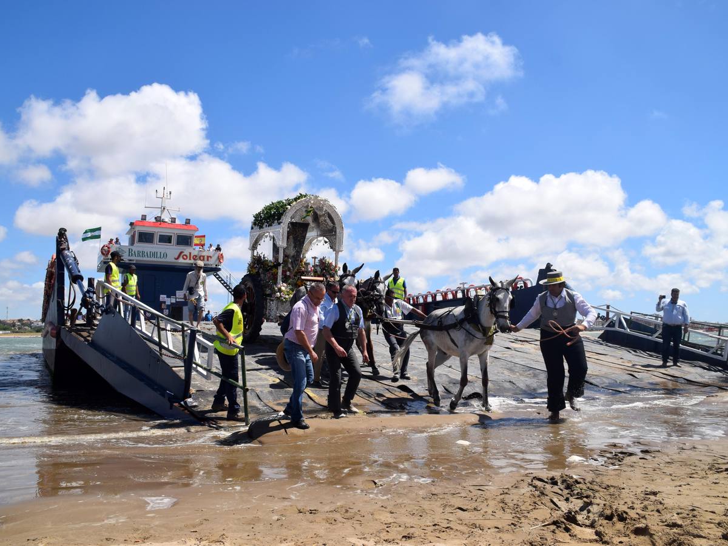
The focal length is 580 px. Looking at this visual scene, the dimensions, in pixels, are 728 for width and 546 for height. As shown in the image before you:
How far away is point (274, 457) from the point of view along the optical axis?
19.3 feet

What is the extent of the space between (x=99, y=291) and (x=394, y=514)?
9909 mm

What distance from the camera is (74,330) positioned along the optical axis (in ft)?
41.8

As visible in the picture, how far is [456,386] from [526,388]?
1724mm

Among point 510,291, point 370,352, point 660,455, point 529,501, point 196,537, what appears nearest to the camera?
point 196,537

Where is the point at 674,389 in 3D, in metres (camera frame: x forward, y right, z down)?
(12.62, 6.82, 2.57)

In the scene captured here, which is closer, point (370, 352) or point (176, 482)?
point (176, 482)

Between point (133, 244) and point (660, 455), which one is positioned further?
point (133, 244)

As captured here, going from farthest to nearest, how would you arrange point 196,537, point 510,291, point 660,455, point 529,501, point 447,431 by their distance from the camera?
point 510,291, point 447,431, point 660,455, point 529,501, point 196,537

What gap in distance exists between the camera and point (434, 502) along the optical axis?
4.18 metres

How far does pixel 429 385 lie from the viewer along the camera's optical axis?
32.2ft

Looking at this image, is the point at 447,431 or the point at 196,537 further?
the point at 447,431

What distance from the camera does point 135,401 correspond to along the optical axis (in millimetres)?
9575

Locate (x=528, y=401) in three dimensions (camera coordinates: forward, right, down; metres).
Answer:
(10.49, 3.00, 2.35)

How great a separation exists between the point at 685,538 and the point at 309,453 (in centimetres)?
370

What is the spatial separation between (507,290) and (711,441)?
3312 millimetres

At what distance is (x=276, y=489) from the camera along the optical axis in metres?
4.63

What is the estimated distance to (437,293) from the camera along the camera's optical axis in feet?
84.4

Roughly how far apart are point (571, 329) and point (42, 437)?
23.1ft

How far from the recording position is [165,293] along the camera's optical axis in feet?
83.2

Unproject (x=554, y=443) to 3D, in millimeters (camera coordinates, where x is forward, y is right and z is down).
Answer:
(6557, 2171, 1938)

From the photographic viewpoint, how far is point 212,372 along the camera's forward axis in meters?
7.79

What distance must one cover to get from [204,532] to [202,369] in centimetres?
495
